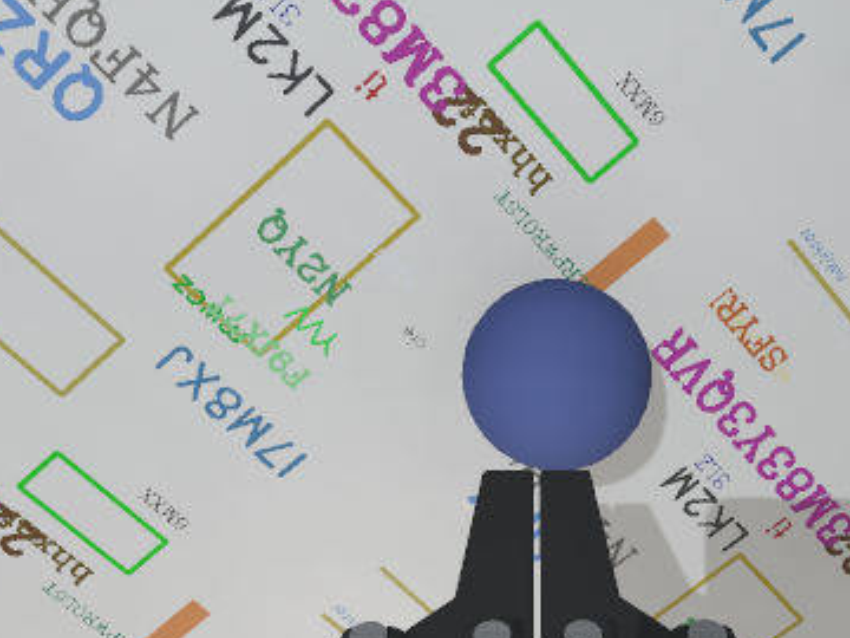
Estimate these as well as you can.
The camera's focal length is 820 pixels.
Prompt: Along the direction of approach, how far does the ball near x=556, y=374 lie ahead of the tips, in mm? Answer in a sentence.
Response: The axial distance from the jaws to the ball near x=556, y=374 is 27 millimetres.

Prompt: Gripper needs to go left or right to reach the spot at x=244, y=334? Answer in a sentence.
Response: To line up with the spot at x=244, y=334, the gripper must shift left.

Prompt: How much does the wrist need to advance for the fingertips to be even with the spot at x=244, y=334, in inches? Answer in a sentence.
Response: Only counting the approach direction, the spot at x=244, y=334 is forward of the fingertip plane by 2.5 inches.

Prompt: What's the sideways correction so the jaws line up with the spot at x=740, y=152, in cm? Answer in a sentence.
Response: To be in line with the spot at x=740, y=152, the fingertips should slide 4.9 centimetres to the right.

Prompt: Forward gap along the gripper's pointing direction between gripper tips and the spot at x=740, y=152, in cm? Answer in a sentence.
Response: In the gripper's forward direction, the gap from the tips to the spot at x=740, y=152 measures 7.1 centimetres.

